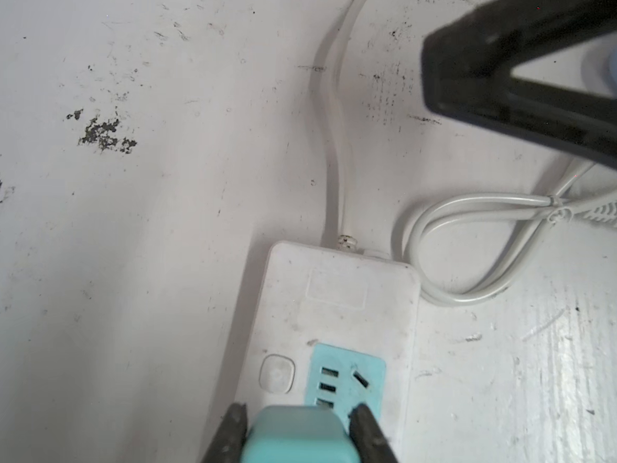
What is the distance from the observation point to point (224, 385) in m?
0.20

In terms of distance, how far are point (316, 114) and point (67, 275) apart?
0.635 ft

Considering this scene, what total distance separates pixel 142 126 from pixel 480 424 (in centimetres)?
27.4

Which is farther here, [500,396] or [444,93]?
[500,396]

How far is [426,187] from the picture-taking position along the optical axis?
0.714 ft

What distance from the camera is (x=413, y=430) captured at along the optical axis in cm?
18.5

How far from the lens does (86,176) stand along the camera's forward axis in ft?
0.81

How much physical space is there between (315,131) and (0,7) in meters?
0.32

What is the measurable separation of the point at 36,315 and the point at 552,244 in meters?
0.31

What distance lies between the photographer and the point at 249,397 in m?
0.17

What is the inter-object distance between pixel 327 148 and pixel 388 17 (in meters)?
0.11

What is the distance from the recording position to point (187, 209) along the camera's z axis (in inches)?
9.13

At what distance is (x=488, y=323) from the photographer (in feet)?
0.64

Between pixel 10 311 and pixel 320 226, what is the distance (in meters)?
0.21

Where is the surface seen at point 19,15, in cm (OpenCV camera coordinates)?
(-26.0, -18.2, 30.2)

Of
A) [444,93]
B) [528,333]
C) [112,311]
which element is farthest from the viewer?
[112,311]

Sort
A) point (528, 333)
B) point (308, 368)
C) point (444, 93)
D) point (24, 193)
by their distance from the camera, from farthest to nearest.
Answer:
point (24, 193) > point (528, 333) > point (308, 368) > point (444, 93)

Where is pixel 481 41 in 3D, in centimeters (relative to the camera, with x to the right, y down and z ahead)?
(3.0, -3.1, 6.0)

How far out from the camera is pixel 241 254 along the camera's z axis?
22.0cm

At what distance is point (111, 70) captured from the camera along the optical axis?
0.27 m

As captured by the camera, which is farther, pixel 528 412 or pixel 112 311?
pixel 112 311

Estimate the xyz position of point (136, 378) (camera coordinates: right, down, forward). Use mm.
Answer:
(-101, 79, 206)
